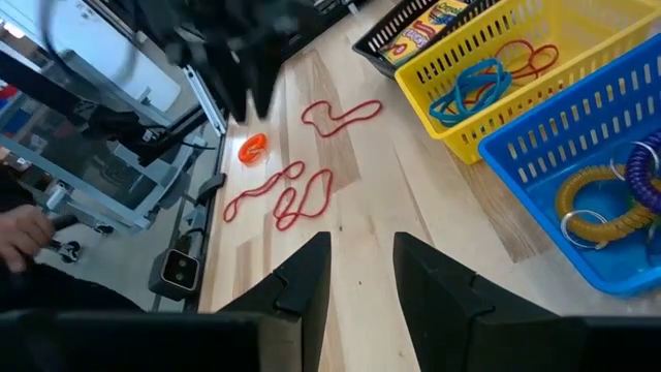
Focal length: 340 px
(1) How far into the scene is the yellow-and-green crayon box @ [426, 26], counting from the camera? (Unit: centimetres) Number only.
Solution: 37.7
(2) Is it the surface at [423, 284] or the surface at [258, 218] that's closer to the camera?
Solution: surface at [423, 284]
(3) How much distance separates the camera from the surface at [469, 237]? (Unit: centimetres) Number only.
Solution: 24.9
(4) From where this photo was taken, how far away is the surface at [128, 145]? (Unit: centimetres) Number only.
Solution: 76.3
